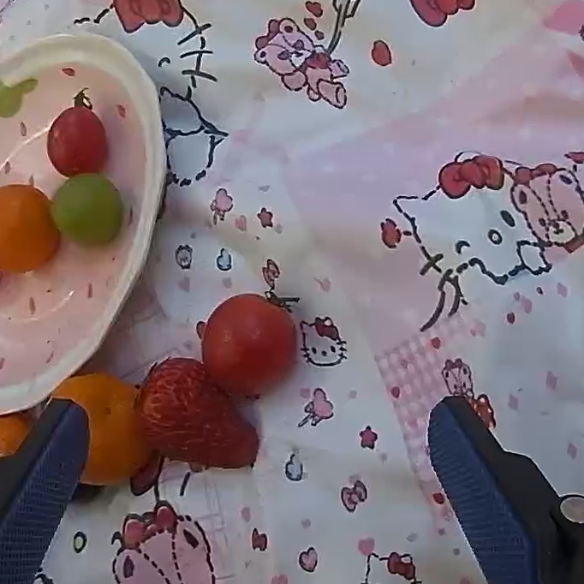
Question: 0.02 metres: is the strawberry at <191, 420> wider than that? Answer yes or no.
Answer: yes

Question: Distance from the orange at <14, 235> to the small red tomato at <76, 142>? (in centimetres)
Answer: Best guess: 5.1 centimetres.

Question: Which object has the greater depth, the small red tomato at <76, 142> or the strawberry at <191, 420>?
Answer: The more distant is the small red tomato.

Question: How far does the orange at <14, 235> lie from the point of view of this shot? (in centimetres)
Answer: Roughly 22.1 centimetres from the viewpoint.

